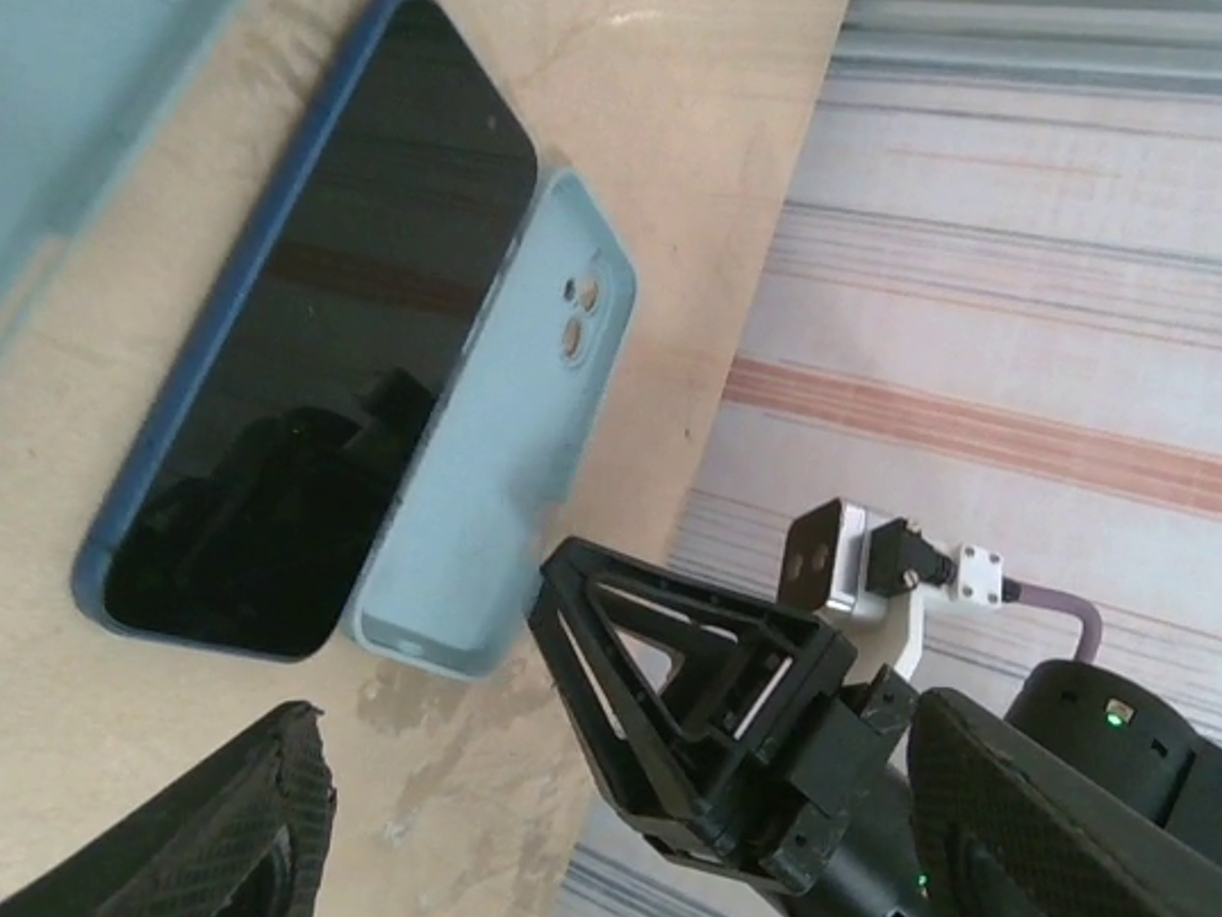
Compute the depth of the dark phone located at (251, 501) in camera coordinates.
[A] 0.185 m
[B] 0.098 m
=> [A]
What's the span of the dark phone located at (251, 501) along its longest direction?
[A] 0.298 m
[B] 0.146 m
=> [B]
